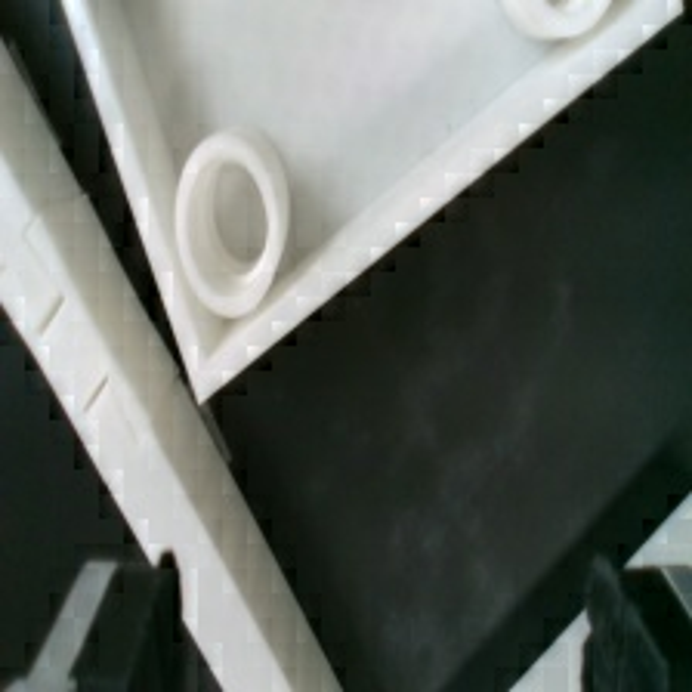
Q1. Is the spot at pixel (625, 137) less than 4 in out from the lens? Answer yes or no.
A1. no

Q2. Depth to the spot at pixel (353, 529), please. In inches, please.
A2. around 7.8 in

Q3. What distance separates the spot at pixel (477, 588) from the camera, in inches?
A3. around 8.0 in

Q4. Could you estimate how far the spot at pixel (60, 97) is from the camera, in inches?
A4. around 6.7 in

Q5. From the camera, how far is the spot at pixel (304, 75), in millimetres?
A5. around 166 mm

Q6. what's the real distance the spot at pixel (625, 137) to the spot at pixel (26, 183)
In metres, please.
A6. around 0.200 m

